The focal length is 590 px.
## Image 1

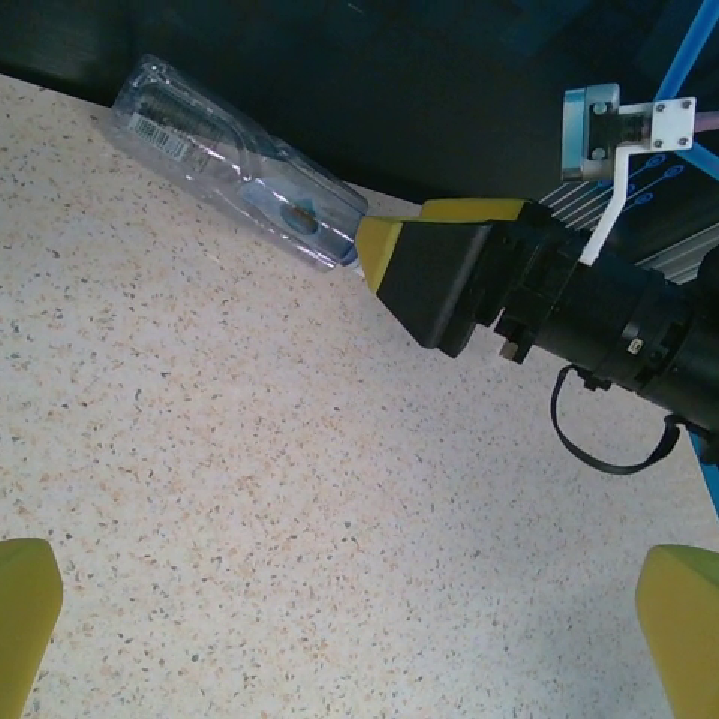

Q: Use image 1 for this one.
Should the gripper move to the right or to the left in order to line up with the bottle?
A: left
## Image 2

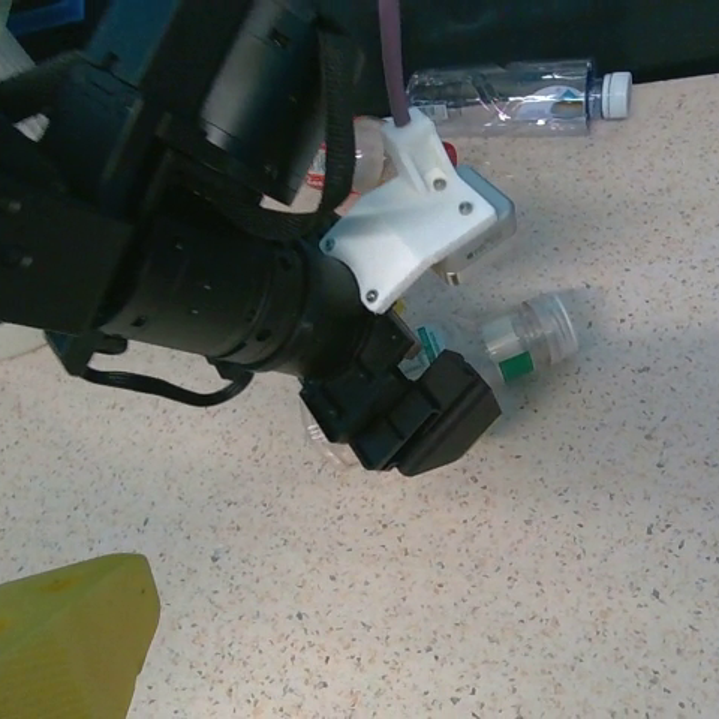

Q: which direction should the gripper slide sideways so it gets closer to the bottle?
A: right
